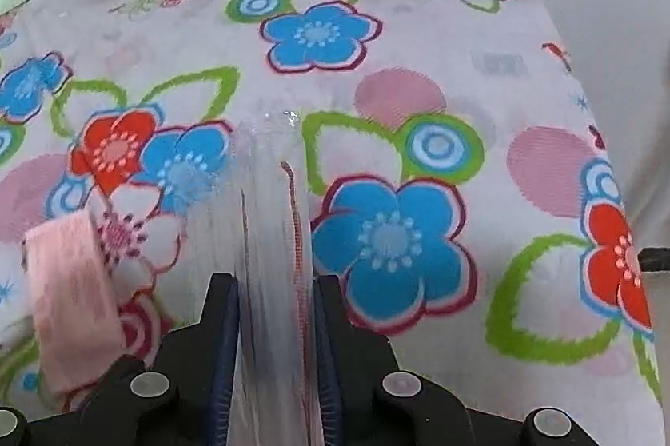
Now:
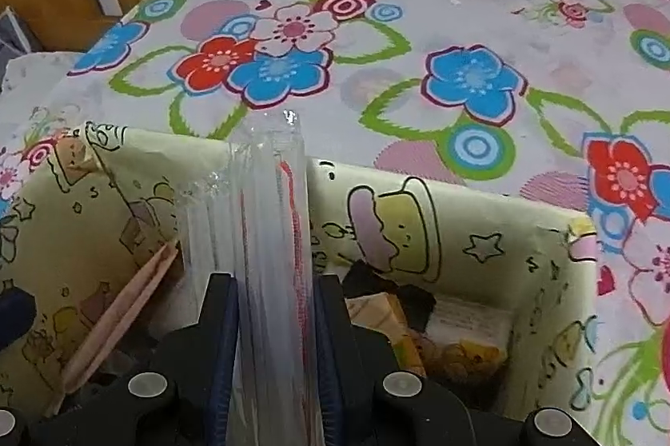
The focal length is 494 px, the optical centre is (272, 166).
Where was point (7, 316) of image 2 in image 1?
moved
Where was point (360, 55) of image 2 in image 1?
out of view
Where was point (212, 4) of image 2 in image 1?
out of view
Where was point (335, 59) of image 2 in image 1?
out of view
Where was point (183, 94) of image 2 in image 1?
out of view
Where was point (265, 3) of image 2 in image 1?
out of view
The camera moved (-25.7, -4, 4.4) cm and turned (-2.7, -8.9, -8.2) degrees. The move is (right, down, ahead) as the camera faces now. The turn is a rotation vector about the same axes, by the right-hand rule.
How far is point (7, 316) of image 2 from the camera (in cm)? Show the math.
Match in image 1: it moved, so can't triangulate
Depth by eye ~ 14.2 cm
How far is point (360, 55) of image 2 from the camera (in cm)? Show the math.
Match in image 1: out of view, so can't triangulate
Depth by eye ~ 34.8 cm
